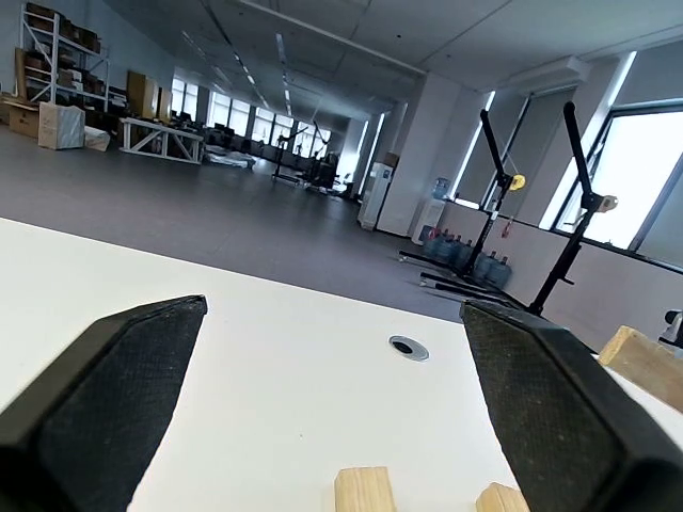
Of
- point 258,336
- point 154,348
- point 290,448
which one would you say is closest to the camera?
point 154,348

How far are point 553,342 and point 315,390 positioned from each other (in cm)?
24.5

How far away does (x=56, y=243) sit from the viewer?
1.248ft

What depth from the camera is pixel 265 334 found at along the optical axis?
1.121 feet

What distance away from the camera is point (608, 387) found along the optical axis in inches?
2.23

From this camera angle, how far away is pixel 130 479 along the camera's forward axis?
69 mm

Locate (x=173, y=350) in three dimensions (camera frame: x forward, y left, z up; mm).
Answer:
(84, 43, -18)

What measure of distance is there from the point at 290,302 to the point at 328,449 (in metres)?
0.226

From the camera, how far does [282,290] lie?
17.67 inches

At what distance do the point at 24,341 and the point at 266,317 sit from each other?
0.663 feet

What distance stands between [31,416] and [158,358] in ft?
0.114

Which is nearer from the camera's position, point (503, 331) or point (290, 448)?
point (503, 331)

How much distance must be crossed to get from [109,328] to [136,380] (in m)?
0.013

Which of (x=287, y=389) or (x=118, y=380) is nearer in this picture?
(x=118, y=380)

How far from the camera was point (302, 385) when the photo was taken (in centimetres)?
28.7

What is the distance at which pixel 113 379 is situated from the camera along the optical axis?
6.2 cm

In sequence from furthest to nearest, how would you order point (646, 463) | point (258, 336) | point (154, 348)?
point (258, 336), point (154, 348), point (646, 463)

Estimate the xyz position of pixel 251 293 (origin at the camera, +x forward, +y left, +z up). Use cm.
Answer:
(41.6, 11.6, -1.9)

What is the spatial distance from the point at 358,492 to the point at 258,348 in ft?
0.539

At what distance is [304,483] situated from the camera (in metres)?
0.198

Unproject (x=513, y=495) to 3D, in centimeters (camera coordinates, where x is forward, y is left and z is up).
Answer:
(21.9, -11.7, -14.6)

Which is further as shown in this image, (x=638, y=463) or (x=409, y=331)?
(x=409, y=331)

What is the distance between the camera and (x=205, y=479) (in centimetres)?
18.5
